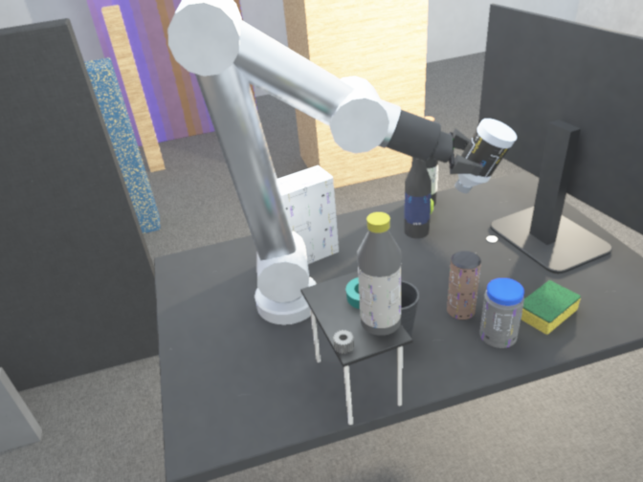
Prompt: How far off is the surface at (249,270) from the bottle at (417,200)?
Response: 41.6cm

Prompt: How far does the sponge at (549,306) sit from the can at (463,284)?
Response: 17.0cm

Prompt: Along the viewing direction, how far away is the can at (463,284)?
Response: 96.6cm

